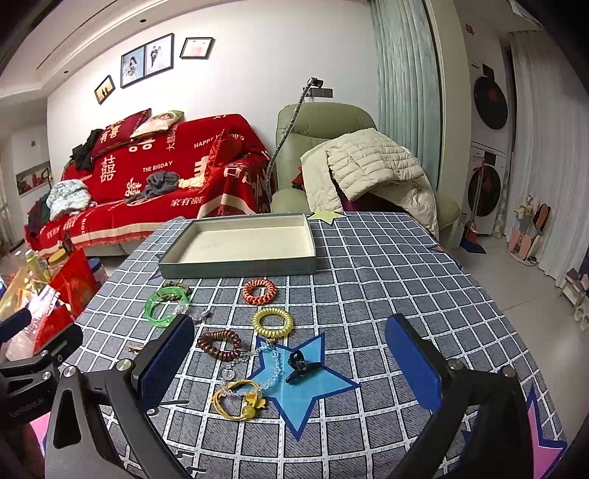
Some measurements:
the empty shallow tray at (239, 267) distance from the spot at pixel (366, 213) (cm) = 42
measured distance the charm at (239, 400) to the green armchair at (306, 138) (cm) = 144
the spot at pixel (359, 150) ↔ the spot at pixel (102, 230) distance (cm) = 162
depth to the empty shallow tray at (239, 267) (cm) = 37
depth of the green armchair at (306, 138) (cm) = 132
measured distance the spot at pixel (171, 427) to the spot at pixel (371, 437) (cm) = 20
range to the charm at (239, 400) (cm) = 19
